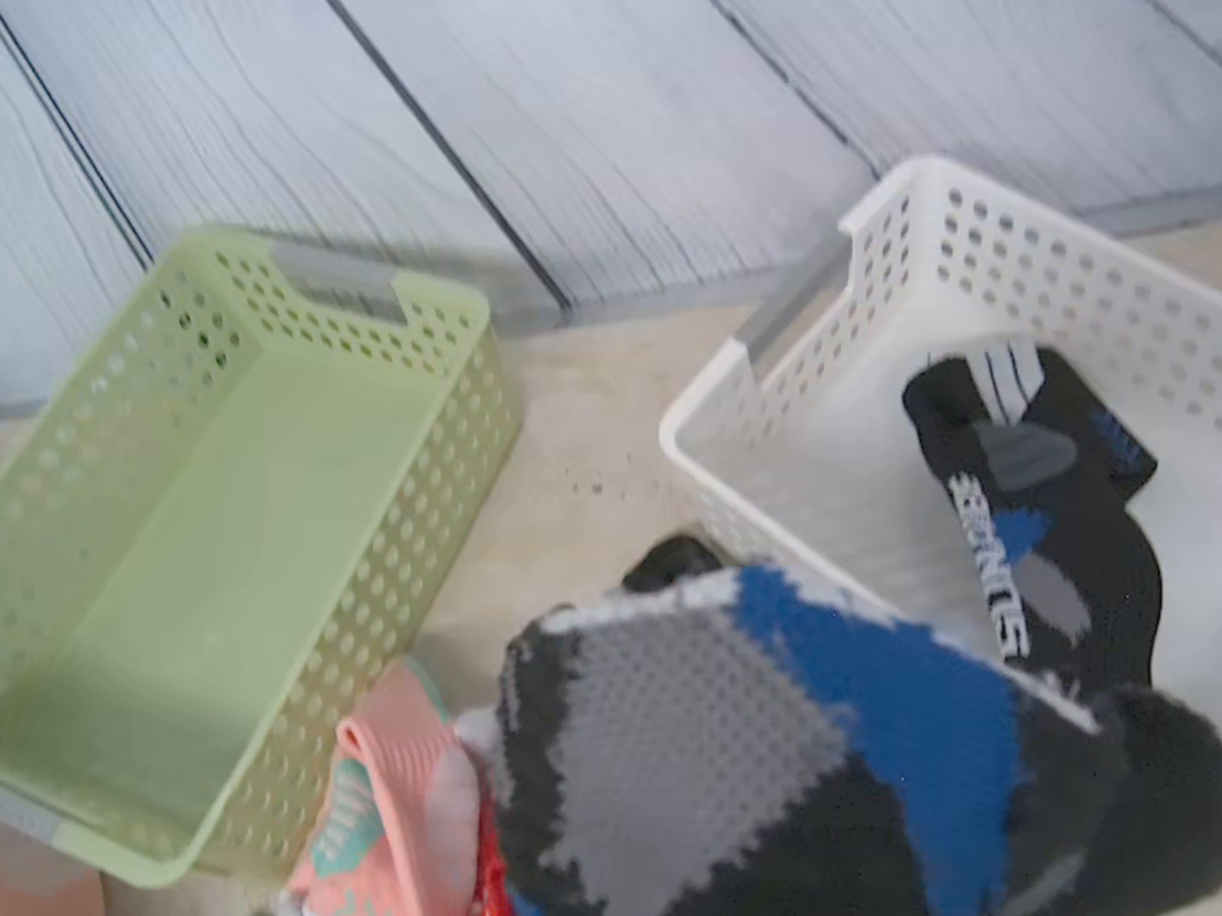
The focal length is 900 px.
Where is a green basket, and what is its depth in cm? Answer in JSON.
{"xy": [188, 576], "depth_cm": 49.6}
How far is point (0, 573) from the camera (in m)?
0.448
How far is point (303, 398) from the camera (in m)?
0.536
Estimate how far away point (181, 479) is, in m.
0.518
